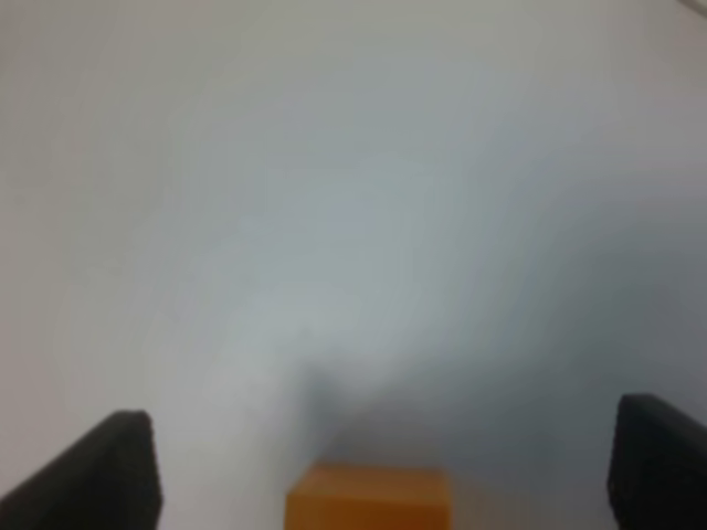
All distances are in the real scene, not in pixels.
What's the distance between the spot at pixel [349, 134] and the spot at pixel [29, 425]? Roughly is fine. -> around 142 mm
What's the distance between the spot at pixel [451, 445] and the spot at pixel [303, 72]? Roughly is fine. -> around 131 mm
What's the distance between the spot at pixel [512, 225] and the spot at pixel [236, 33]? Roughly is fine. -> around 113 mm
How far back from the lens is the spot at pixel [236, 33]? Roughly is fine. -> around 230 mm
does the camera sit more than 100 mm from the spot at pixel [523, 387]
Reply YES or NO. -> YES
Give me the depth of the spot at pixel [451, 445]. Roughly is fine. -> around 211 mm
